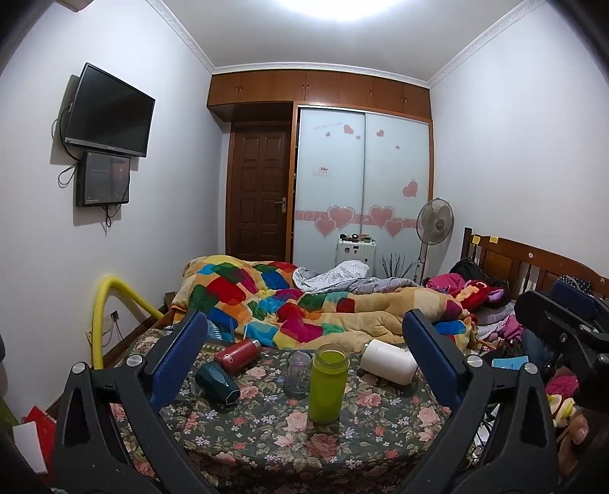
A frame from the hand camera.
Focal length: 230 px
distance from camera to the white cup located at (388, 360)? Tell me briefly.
Estimated at 0.5 m.
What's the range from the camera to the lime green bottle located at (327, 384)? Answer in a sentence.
I'd estimate 0.3 m.
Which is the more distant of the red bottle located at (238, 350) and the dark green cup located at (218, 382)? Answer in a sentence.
The red bottle is further away.
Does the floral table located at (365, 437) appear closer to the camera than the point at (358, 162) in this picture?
yes
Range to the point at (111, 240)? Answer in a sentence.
I'd say 1.1 m.
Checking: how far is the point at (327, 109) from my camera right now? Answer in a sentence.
The point at (327, 109) sits about 2.2 m away.
